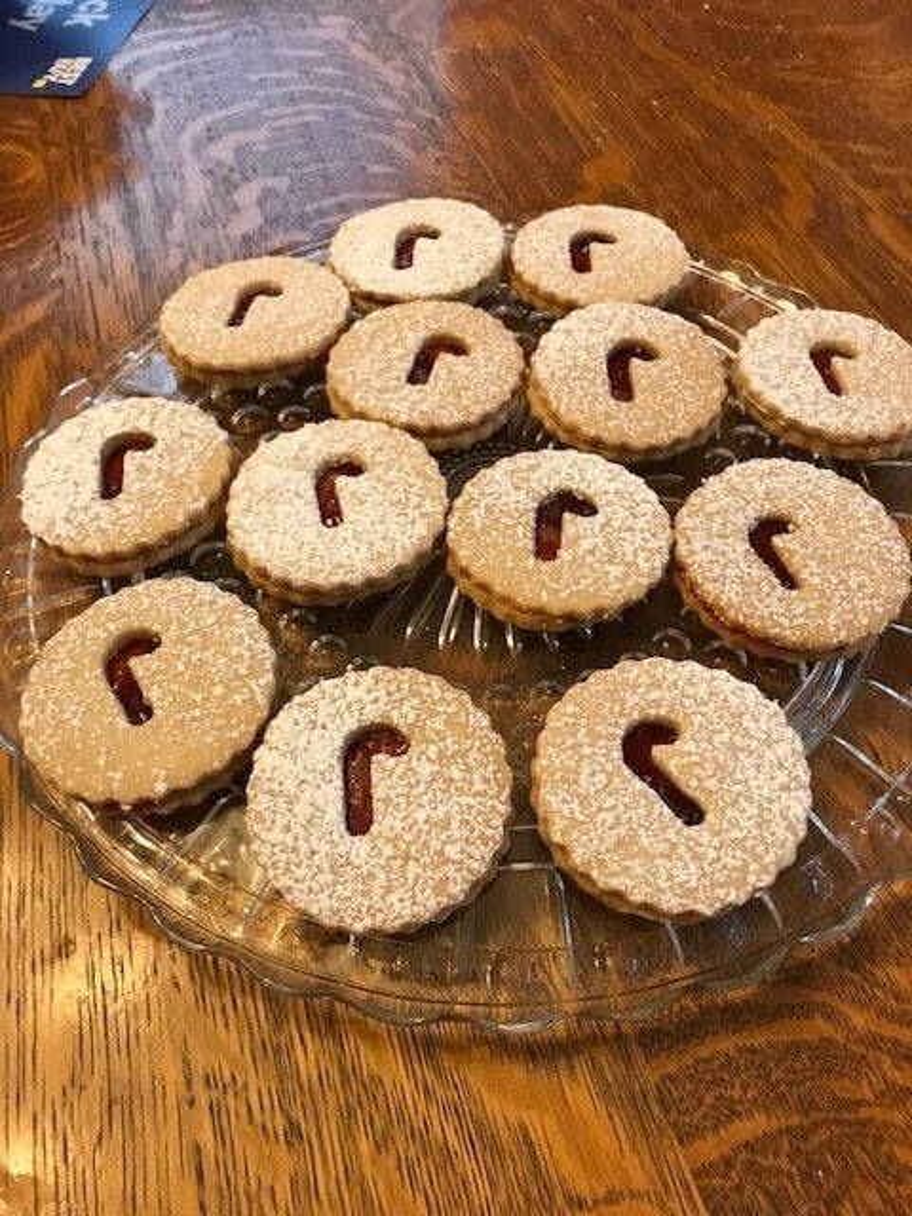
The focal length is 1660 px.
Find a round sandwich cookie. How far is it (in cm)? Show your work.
Position in the image: (669, 789)
Endpoints: (536, 745), (804, 831)
Size in the image = √((804 - 536)² + (831 - 745)²) = 281 px
Physical size ≈ 6.1 cm
Depth = focal length × physical size / size in the image = 1660 × 6.1 / 281 = 36.0 cm
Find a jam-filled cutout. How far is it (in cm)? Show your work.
Position in the image: (361, 772)
Endpoints: (350, 835), (380, 726)
Size in the image = √((380 - 350)² + (835 - 726)²) = 113 px
Physical size ≈ 2.5 cm
Depth = focal length × physical size / size in the image = 1660 × 2.5 / 113 = 36.7 cm
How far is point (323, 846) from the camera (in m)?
0.353
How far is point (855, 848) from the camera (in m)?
0.365
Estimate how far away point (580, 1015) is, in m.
0.343
